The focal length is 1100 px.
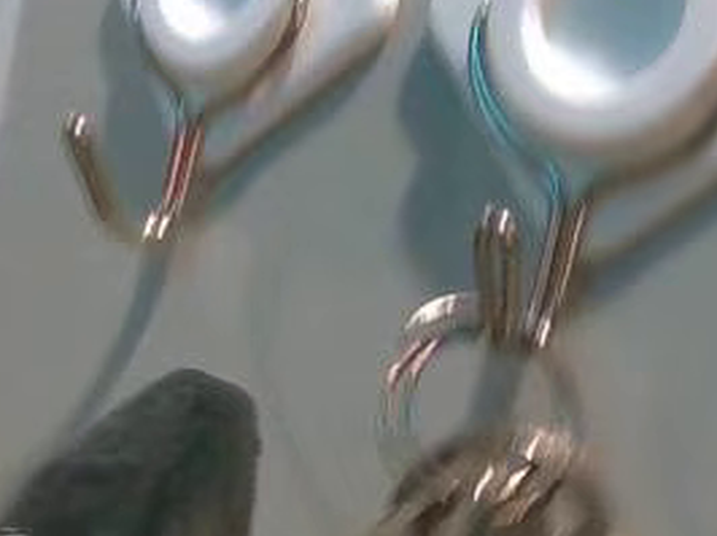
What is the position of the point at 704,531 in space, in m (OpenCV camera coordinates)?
(0.038, 0.029, 0.114)

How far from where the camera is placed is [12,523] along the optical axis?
72 mm

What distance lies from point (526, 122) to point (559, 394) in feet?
0.105

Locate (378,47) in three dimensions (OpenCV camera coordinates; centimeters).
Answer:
(0.3, -3.0, 15.3)

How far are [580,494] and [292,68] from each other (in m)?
0.073

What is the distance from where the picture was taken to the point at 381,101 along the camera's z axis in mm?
152

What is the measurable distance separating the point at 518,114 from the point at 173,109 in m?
0.064

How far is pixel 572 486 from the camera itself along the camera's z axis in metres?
0.124

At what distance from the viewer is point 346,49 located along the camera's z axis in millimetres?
154

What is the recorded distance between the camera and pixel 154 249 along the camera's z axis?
0.578 feet

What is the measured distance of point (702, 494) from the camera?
0.378 ft

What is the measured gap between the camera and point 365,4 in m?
0.152

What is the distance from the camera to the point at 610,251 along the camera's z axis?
12.5cm

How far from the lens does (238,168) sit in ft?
0.546

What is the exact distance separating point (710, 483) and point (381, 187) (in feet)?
0.197

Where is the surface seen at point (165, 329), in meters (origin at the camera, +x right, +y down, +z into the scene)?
(-0.029, 0.010, 0.173)
